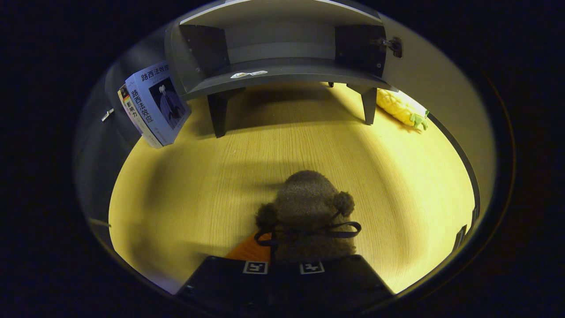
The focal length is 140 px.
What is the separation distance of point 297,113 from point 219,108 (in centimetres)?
17.0

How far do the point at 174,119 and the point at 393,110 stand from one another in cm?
56.1

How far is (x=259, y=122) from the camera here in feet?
0.962

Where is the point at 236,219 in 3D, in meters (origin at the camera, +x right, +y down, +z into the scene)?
(-0.062, 0.077, 0.160)

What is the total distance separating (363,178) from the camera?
0.194 m

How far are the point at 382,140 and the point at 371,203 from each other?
16.7 cm

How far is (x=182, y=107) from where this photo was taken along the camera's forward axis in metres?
0.303

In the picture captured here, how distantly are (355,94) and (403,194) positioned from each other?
0.407 metres

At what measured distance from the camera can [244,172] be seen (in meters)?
0.208

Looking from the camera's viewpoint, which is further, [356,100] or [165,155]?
[356,100]

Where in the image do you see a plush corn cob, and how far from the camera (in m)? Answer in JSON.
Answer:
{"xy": [399, 108], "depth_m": 0.251}

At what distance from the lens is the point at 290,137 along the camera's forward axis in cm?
25.7

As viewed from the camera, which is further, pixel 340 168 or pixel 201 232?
pixel 340 168

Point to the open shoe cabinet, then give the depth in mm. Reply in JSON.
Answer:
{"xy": [278, 66], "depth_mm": 199}

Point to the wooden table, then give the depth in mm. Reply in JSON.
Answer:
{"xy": [185, 198], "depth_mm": 177}

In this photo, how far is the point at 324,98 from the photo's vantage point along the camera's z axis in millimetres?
364

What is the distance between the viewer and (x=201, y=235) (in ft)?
0.466

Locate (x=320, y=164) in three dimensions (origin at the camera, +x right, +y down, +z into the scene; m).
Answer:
(0.052, -0.001, 0.214)

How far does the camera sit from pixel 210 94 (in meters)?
0.193

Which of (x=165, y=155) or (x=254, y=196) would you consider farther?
(x=165, y=155)
